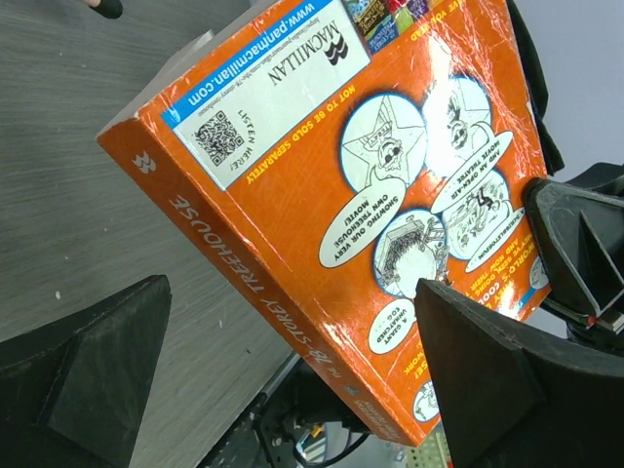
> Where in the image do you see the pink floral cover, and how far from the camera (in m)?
Not in view.
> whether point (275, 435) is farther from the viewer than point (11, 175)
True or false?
True.
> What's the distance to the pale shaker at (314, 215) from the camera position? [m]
Not visible.
